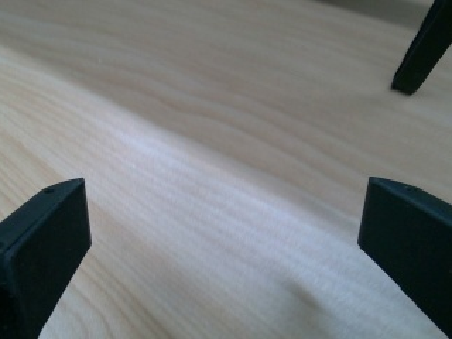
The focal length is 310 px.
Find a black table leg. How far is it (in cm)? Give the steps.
Pixel: (437, 43)
Endpoints: (419, 31), (445, 50)
Size in the image = √((445 - 419)² + (50 - 31)²) = 32 px
Physical size ≈ 1.9 cm
Distance from the camera = focal length × physical size / size in the image = 310 × 1.9 / 32 = 18.4 cm
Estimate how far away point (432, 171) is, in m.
0.171
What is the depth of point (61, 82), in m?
0.220
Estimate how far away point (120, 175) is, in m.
0.170
